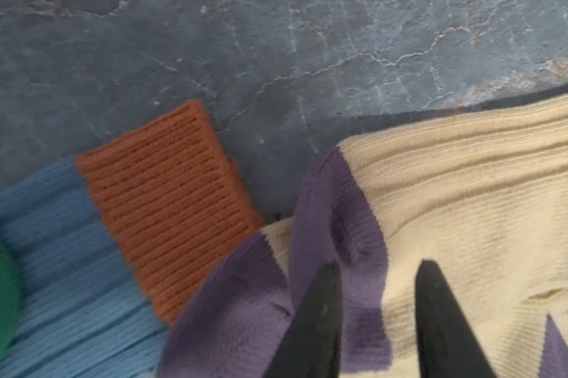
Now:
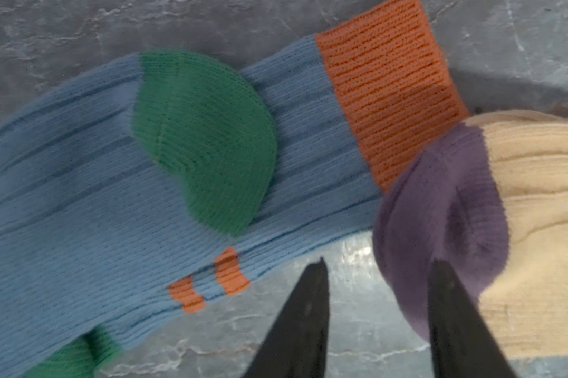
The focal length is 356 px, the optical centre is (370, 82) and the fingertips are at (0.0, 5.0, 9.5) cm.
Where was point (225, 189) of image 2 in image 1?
out of view
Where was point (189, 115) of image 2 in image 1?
out of view
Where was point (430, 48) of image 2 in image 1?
[215, 161]
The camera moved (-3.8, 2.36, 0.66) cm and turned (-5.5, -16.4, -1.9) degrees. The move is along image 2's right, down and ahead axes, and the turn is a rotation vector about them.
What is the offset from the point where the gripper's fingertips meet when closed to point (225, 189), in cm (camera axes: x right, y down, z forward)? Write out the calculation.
Same point in image 1: out of view, so can't triangulate
Depth ≈ 12.7 cm
Right of the camera ≈ -5.2 cm
Down from the camera ≈ 3.6 cm
Offset = (right, down, depth) - fingertips = (-5.2, 3.6, 12.7) - (0.0, 5.0, 9.5) = (-5.2, -1.4, 3.2) cm
Between the fingers? no
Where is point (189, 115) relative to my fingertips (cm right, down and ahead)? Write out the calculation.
Same point in image 1: out of view, so can't triangulate
Depth ≈ 12.3 cm
Right of the camera = (x - centre x) * depth / focal length = (189 - 370) * 12.3 / 356 = -6.3 cm
Down from the camera = (y - centre y) * depth / focal length = (115 - 82) * 12.3 / 356 = 1.1 cm
Offset = (right, down, depth) - fingertips = (-6.3, 1.1, 12.3) - (0.0, 5.0, 9.5) = (-6.3, -3.9, 2.8) cm
Between the fingers? no
